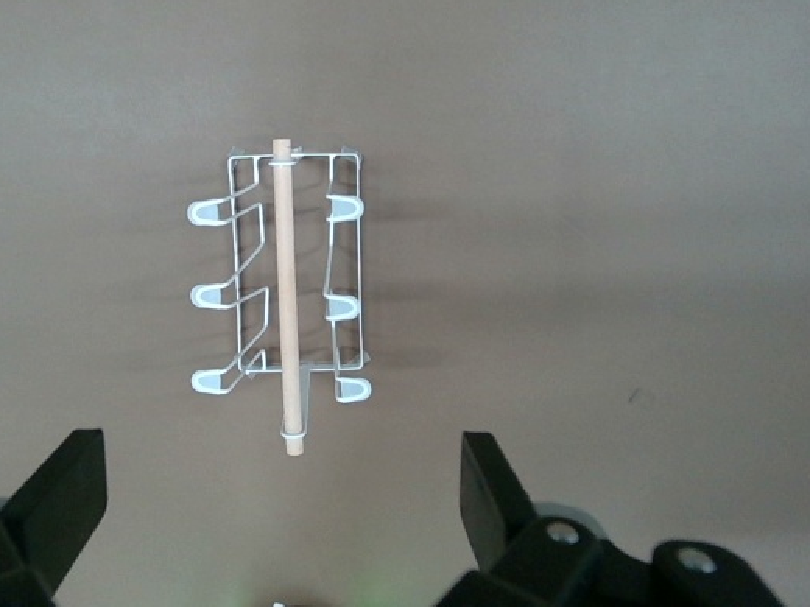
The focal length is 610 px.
- fingers-to-wooden rod at 282,147 vertical offset, gripper frame: 11 centimeters up
- the wooden rod at 282,147 lateral offset from jaws: 2 centimeters left
